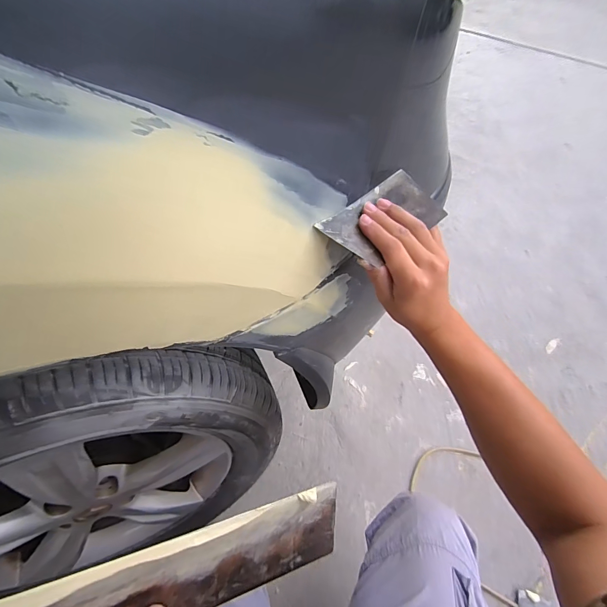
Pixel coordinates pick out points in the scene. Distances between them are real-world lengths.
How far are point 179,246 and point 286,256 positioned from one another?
4.22 inches

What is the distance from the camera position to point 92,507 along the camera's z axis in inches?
22.46

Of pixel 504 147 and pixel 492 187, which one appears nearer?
pixel 492 187

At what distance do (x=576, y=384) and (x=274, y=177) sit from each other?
1151mm

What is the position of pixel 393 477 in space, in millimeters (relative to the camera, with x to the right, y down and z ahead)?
(224, 433, 887)

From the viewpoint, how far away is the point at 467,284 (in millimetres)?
1314

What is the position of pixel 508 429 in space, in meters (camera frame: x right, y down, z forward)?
(0.199, 0.123, 0.347)

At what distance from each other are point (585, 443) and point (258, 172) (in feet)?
3.663

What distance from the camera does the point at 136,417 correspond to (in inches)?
17.02

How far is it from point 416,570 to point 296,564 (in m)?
0.320

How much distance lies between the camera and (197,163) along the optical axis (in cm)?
25.8

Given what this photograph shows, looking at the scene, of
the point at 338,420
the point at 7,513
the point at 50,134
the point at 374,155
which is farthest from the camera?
the point at 338,420

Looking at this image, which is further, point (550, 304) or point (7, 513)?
point (550, 304)

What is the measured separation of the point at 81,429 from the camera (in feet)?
1.331

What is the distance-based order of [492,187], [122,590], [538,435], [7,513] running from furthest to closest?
1. [492,187]
2. [7,513]
3. [538,435]
4. [122,590]

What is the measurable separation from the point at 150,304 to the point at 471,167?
1.931 metres

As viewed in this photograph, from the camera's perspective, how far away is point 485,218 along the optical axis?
1.552 metres

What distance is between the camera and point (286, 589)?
75.7 cm

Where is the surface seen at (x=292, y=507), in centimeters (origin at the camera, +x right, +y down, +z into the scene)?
(-1.0, 17.9, 31.3)

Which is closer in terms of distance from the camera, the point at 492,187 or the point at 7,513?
the point at 7,513

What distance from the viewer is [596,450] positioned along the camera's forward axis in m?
0.923

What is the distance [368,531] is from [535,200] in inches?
64.72

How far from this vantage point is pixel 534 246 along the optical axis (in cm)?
140.9
